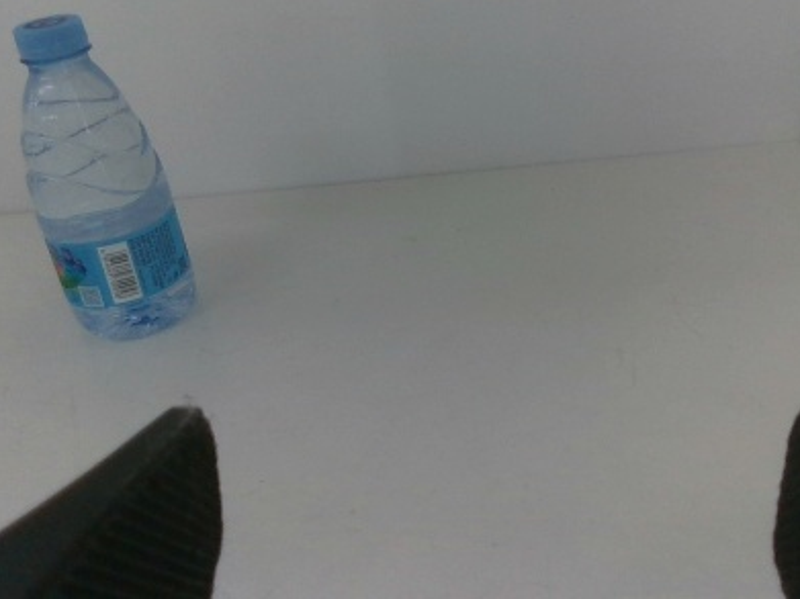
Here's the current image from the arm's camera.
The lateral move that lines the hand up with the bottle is eighteen centimetres to the left.
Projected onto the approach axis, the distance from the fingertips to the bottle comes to thirty-four centimetres.
